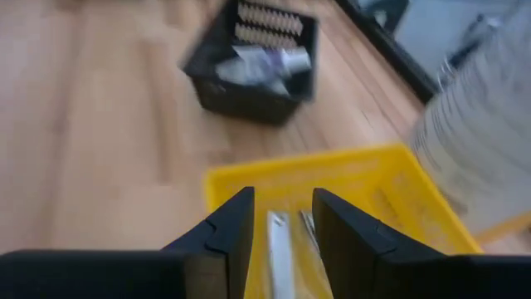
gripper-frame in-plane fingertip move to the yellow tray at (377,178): Right: 83 millimeters and down: 43 millimeters.
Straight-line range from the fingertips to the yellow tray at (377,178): 141 millimeters.
